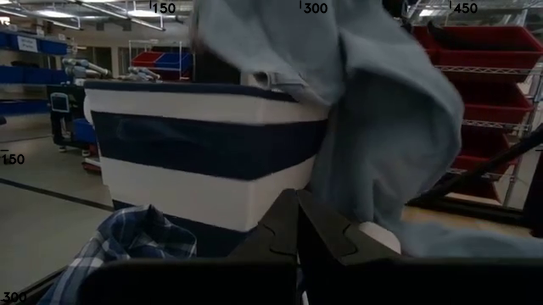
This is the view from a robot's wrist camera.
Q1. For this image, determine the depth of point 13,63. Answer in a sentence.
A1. That's 11.9 ft.

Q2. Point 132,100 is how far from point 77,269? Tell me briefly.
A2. About 0.6 ft.

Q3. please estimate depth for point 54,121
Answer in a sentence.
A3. It's about 10.3 ft away.

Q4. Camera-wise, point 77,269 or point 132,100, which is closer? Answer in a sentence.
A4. Point 77,269 is closer.

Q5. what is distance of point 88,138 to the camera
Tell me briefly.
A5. Depth: 9.1 ft.

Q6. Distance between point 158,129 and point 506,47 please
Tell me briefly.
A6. Just about 6.8 ft.

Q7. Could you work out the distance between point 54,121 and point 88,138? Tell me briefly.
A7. 2.5 ft or so.

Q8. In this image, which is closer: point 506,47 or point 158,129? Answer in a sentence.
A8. Point 158,129 is closer.

